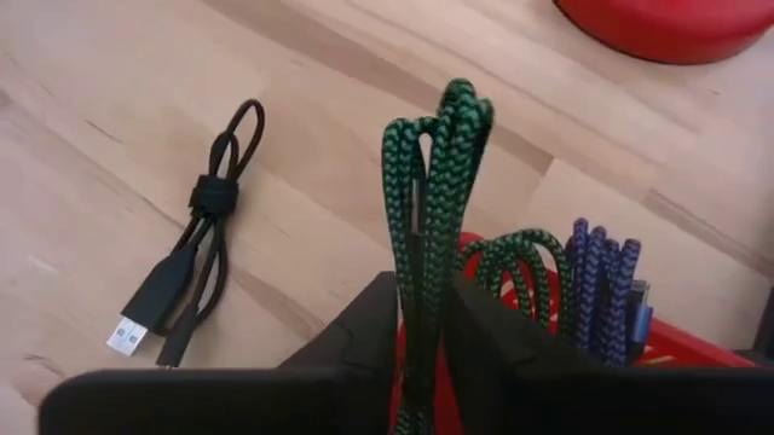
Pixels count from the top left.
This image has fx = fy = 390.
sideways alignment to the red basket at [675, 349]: right 0.081 m
